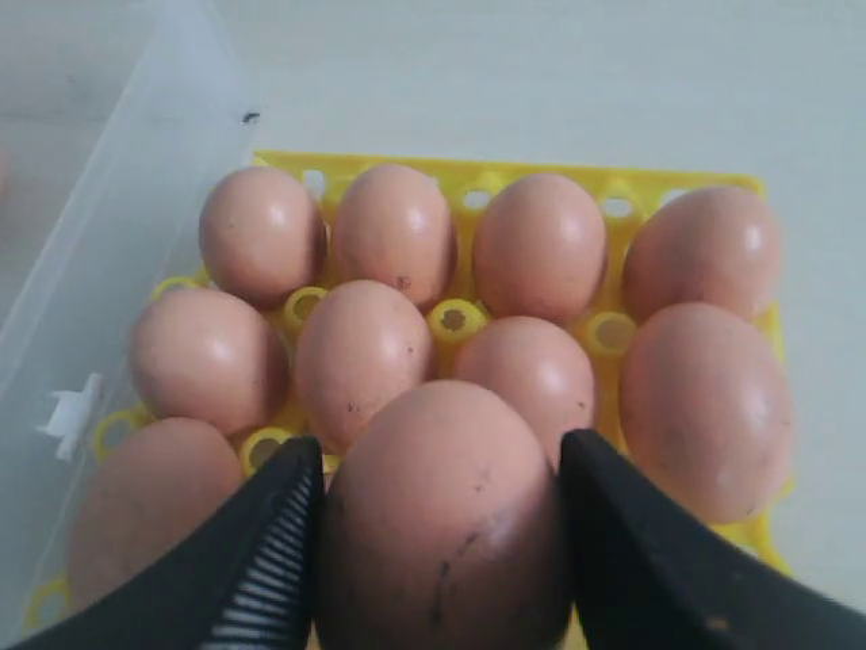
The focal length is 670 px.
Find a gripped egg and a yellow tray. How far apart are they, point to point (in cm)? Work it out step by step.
Gripped egg: pixel (441, 543), depth ≈ 8.9 cm
Yellow tray: pixel (635, 180), depth ≈ 24.0 cm
Offset across the image ≈ 10.4 cm
Depth offset = 24.0 - 8.9 = 15.1 cm
Total distance = sqrt(offset across the image^2 + depth offset^2) = sqrt(10.4^2 + 15.1^2) = 18.3 cm
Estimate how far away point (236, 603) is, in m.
0.073
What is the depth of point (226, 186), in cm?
21.0
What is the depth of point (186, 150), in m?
0.293
